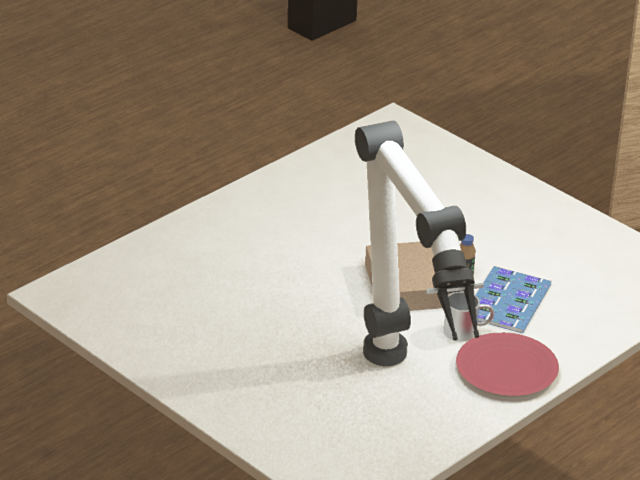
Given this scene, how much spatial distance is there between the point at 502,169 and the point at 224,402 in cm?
117.5

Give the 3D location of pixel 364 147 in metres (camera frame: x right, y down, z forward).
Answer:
(0.094, -0.196, 4.479)

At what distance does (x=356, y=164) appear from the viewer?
5372 millimetres

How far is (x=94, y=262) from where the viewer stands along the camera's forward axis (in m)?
4.982

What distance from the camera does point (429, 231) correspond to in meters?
4.358

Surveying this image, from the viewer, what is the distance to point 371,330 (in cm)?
465.9

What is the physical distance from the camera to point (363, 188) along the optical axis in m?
5.281

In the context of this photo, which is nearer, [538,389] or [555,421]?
[538,389]

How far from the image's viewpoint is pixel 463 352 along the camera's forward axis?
15.469 ft

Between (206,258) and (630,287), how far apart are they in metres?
1.000

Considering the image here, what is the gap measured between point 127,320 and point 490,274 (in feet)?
2.822

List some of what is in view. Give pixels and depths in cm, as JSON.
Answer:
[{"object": "plate", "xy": [507, 363], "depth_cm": 470.4}]

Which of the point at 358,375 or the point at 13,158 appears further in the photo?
the point at 13,158

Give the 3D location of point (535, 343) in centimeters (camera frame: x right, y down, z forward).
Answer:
(48.4, 23.2, 475.0)

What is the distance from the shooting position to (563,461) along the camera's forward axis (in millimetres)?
5381

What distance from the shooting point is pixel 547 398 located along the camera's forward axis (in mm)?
4612

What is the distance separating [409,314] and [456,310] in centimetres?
13.5

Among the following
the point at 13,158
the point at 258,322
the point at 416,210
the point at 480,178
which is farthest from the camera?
the point at 13,158
